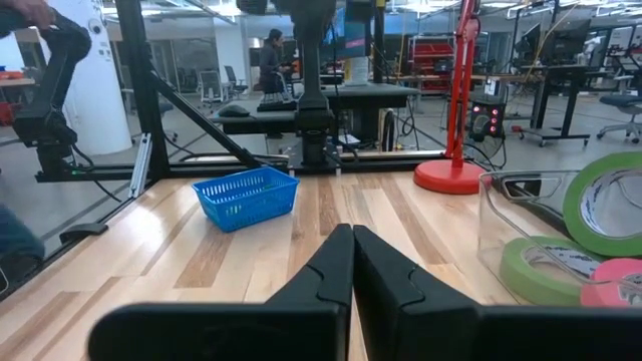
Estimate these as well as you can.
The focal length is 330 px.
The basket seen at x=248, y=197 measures 15.2 centimetres across.
